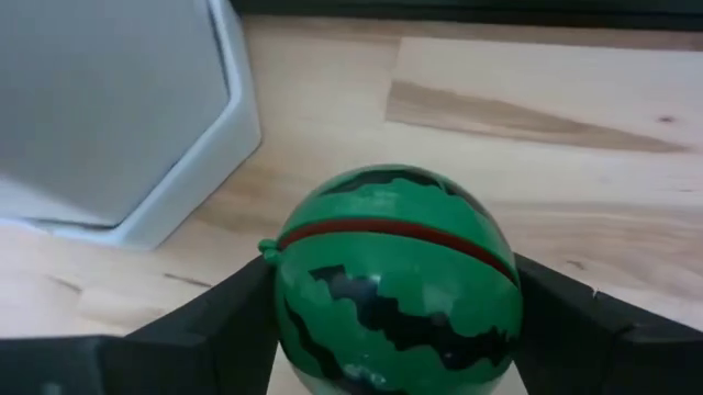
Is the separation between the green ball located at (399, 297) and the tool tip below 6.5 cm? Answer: yes
